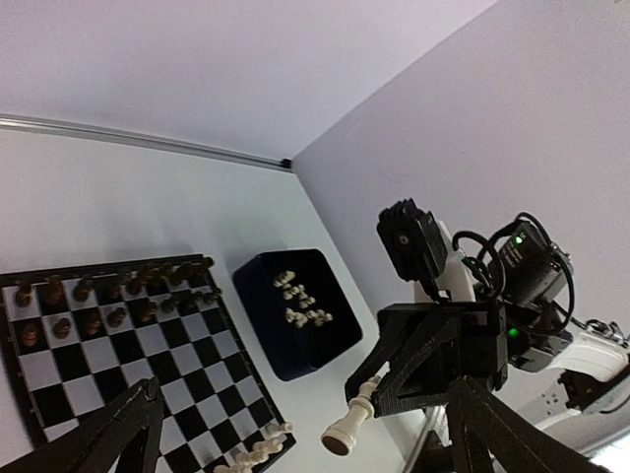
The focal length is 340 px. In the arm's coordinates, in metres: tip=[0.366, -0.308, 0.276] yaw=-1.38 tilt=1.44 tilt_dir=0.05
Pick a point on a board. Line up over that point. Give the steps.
Board: pixel (220, 408)
Spot straight below the gripper: (86, 456)
Error right in the picture ≈ 0.122 m
Error up in the picture ≈ 0.104 m
Picture right, in the arm's axes = (cos(yaw), sin(yaw)) = (cos(-1.38), sin(-1.38)) = (0.190, -0.982)
Picture up, in the arm's axes = (-sin(yaw), cos(yaw)) = (0.982, 0.190)
Move = error right × picture right + error up × picture up = 0.122 × (0.190, -0.982) + 0.104 × (0.982, 0.190) = (0.125, -0.100) m
New position = tip + move = (0.366, -0.308) + (0.125, -0.100) = (0.491, -0.408) m
Length of the move = √(0.125² + (-0.100)²) = 0.160 m
Lined up to begin with (within 0.02 m)? 0.160 ≥ 0.02, so no
